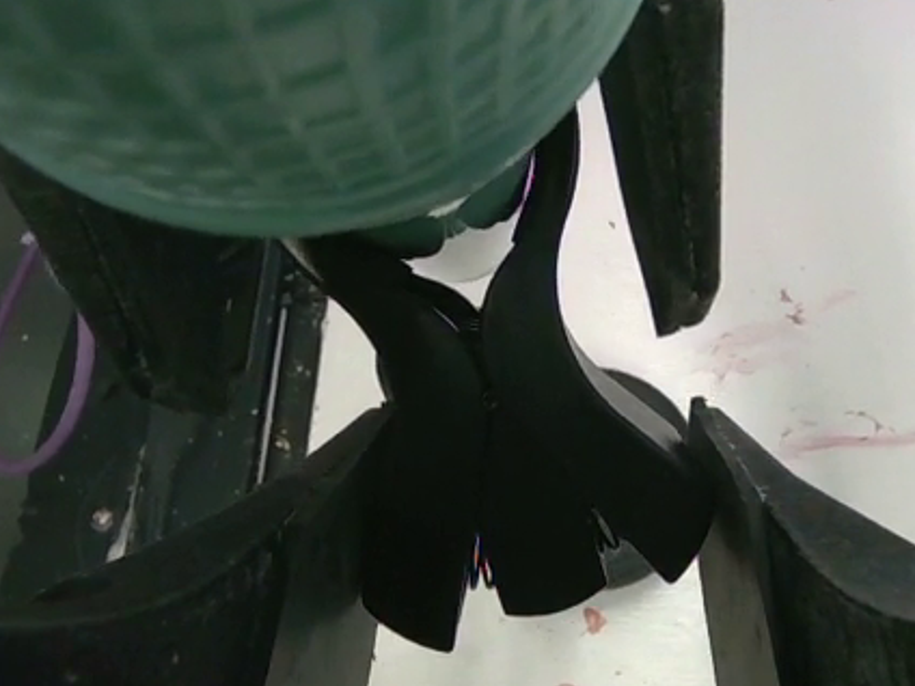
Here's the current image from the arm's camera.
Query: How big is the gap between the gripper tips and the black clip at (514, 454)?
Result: 0.028 m
